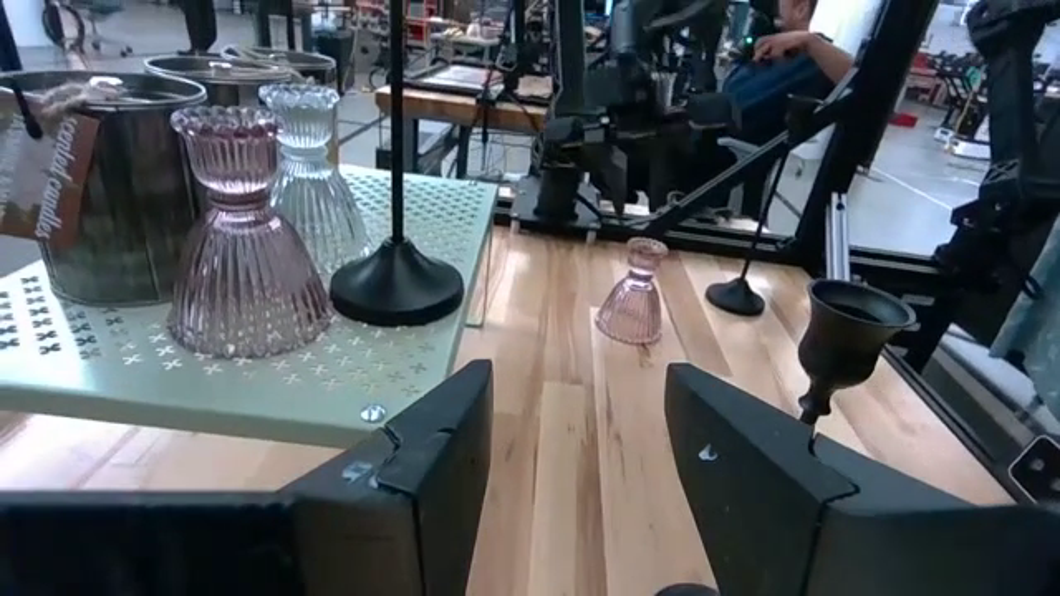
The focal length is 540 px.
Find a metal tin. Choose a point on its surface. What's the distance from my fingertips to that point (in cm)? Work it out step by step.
Where the fingertips would meet: at (583, 397), depth ≈ 11.0 cm
Metal tin: at (116, 270), depth ≈ 23.7 cm
Forward = object depth − fingertip depth = 23.7 − 11.0 = 12.7 cm
Right of the fingertips ≈ -19.6 cm
Down from the fingertips ≈ -3.4 cm
Straight-line distance = √(forward² + right² + down²) = √(12.7² + (-19.6)² + (-3.4)²) = 23.6 cm
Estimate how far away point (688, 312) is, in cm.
61.5
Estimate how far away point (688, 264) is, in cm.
74.2
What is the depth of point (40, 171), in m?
0.197
